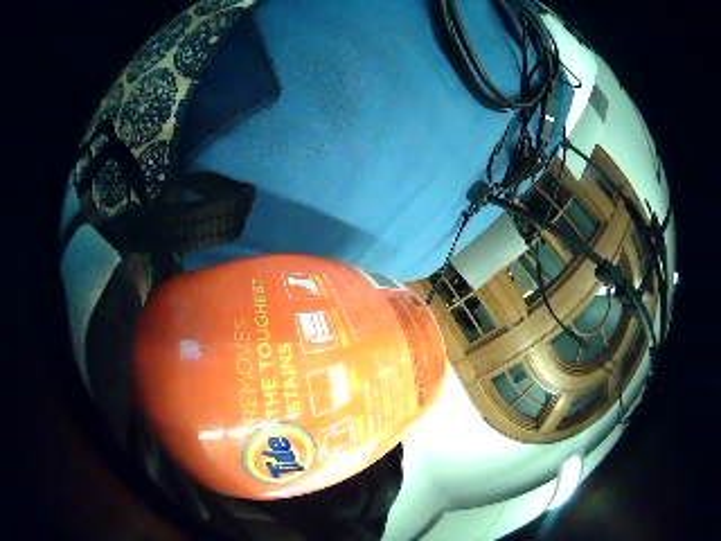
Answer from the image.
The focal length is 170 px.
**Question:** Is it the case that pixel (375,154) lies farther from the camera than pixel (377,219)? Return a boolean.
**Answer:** False

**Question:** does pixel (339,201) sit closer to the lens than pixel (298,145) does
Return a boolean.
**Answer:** False

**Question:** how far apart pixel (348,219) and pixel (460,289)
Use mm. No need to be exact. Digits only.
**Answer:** 2752

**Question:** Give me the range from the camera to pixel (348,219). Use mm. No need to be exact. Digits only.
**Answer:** 141

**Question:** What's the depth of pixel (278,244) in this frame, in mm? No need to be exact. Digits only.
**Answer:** 128

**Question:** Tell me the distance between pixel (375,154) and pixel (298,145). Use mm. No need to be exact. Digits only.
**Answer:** 49

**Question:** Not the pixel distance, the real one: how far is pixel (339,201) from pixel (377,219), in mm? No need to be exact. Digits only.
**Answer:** 47

